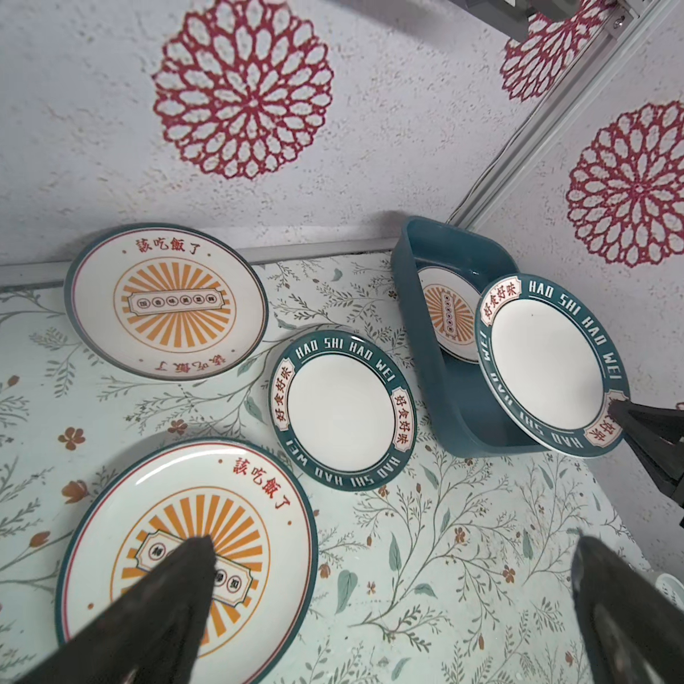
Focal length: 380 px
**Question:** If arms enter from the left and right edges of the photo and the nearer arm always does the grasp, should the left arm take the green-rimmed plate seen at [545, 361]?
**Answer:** no

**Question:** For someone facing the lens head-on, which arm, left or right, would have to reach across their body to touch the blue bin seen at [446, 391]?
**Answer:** right

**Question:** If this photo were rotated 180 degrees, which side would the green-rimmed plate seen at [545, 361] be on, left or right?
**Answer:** left

